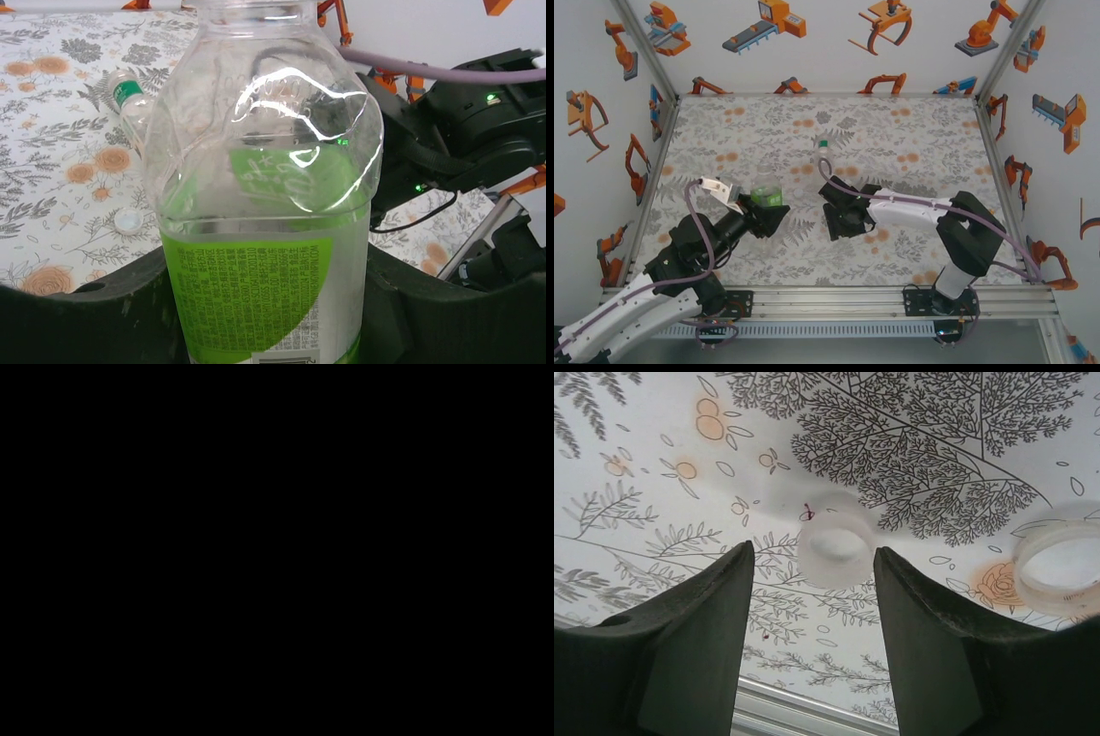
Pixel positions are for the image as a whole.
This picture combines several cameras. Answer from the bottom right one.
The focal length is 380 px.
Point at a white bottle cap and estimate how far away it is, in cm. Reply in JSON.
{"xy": [835, 548], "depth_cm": 16.8}
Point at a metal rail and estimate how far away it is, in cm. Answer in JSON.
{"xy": [797, 707], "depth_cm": 24.9}
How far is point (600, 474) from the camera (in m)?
0.166
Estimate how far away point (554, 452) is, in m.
0.163
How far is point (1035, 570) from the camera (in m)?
0.145
